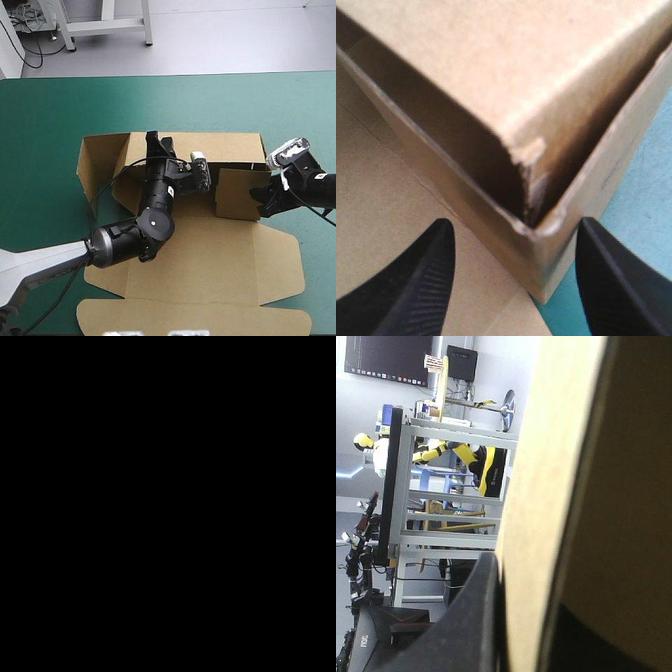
checking depth order, the surface at [379, 319] or the surface at [346, 138] nearer the camera?
Answer:
the surface at [379, 319]
Distance of the surface at [450, 304] from the lens? I need it in inches.
Answer:
9.6 in
Which sits in front relative to the camera, the surface at [392, 186] or the surface at [501, 304]?
Answer:
the surface at [501, 304]
In this picture, how far from the camera is the surface at [413, 265]? I need it in inches.
Answer:
3.5 in
Depth estimate for the surface at [602, 294], please. I need it in inches.
Answer:
3.7 in
